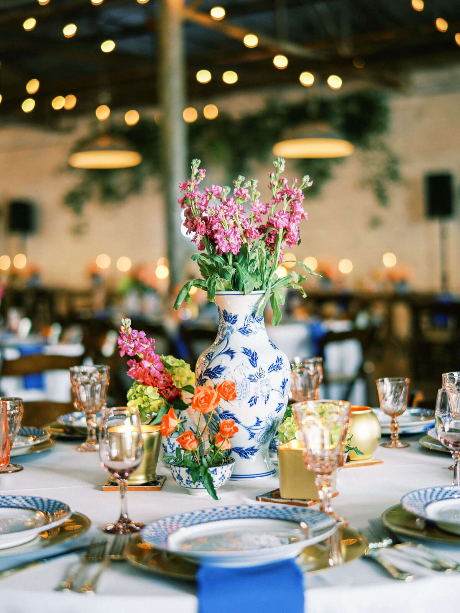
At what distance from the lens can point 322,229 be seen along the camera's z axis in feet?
30.3

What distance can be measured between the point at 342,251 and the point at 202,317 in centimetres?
395

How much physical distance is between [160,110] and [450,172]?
12.8ft

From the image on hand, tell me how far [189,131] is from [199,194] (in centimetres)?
880

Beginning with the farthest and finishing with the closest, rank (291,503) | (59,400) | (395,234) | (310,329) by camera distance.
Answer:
(395,234) → (310,329) → (59,400) → (291,503)

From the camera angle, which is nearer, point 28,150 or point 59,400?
point 59,400

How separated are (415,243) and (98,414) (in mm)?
7483

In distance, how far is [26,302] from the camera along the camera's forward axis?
10.0 meters

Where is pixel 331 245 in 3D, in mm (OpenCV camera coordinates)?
(1338, -802, 9211)

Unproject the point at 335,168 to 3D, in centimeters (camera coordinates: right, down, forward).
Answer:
(137, -180, 906)

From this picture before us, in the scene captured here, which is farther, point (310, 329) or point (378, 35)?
point (378, 35)

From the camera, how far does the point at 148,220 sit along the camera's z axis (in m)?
10.5

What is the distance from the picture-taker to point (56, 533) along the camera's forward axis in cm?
105

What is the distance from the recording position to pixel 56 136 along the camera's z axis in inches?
448

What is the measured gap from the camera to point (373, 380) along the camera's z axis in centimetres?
492

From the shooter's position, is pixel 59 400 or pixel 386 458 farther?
pixel 59 400

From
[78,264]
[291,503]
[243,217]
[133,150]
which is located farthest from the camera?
[78,264]

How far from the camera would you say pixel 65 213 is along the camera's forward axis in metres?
11.3

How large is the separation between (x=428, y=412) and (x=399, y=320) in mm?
7132

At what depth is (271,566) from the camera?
89 centimetres

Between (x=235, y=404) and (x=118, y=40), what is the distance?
28.0 feet

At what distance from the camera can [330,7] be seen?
8.21 meters

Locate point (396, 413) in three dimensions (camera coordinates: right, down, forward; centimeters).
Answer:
(39, 25, 163)
